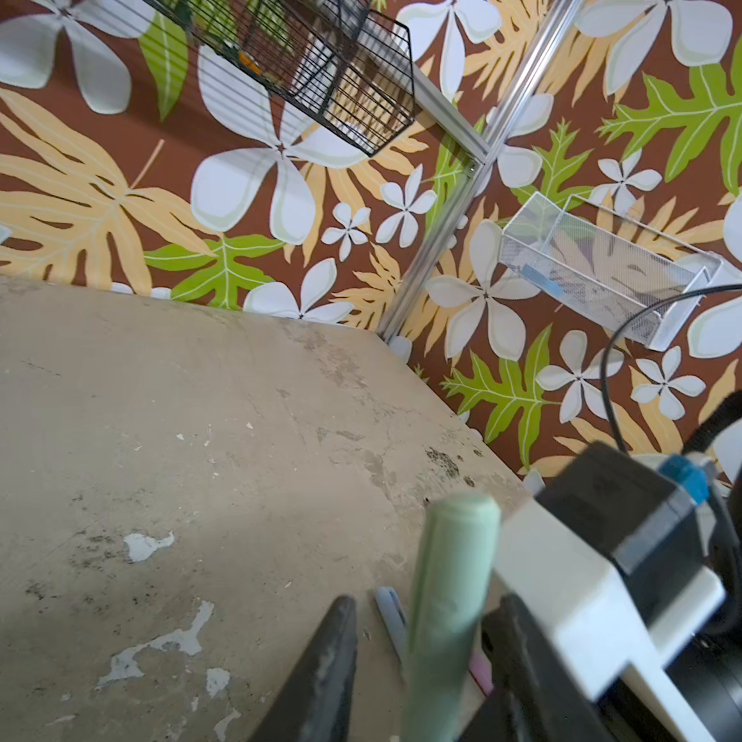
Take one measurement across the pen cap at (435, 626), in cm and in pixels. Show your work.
Physical size ≈ 1.5 cm
Edges: (407, 621), (476, 635)
Size in the image = √((476 - 407)² + (635 - 621)²) = 70 px
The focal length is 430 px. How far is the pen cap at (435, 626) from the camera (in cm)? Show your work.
Depth = focal length · physical size / size in the image = 430 · 1.5 / 70 = 9.2 cm
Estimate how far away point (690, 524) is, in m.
0.098
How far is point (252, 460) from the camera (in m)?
0.408
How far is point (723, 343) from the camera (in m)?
0.612
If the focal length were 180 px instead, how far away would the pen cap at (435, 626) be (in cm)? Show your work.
Depth = focal length · physical size / size in the image = 180 · 1.5 / 70 = 3.9 cm
